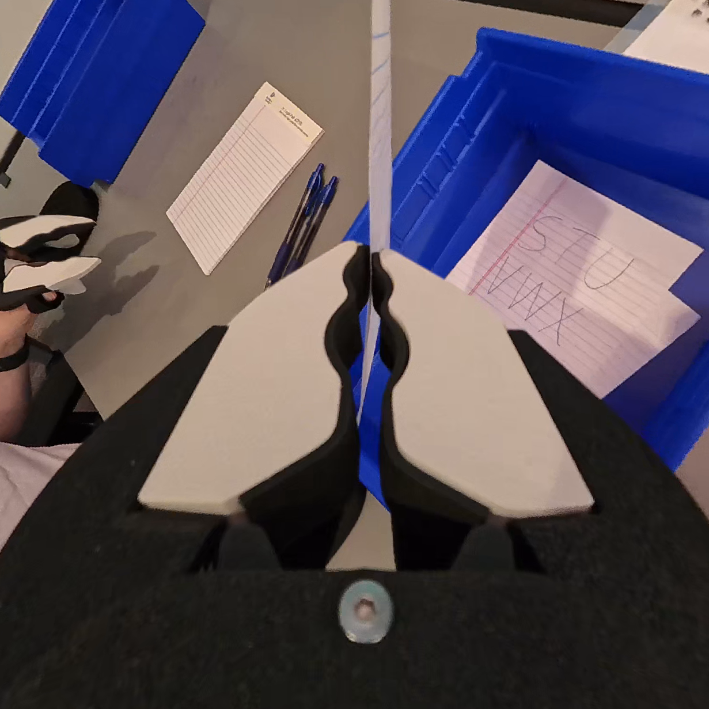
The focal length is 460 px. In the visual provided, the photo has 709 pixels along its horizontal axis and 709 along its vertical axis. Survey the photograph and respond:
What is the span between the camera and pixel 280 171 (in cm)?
47.5

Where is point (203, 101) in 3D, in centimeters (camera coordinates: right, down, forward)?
(-19.6, -33.3, 56.8)

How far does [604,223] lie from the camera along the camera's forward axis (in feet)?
1.008

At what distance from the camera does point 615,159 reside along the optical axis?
0.298 metres

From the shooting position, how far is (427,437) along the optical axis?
7.4 cm

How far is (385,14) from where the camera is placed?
118 mm

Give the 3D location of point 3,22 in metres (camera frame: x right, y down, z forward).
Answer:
(-1.786, -1.703, 2.196)

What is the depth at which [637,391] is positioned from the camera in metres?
0.289

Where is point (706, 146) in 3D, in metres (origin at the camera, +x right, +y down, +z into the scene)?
(0.195, -0.116, 0.236)

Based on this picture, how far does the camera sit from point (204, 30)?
0.592m

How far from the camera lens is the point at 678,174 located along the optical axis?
273 mm

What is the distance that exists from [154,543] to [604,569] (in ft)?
0.182

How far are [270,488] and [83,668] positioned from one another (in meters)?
0.026

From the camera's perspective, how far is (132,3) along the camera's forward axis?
51.6 centimetres
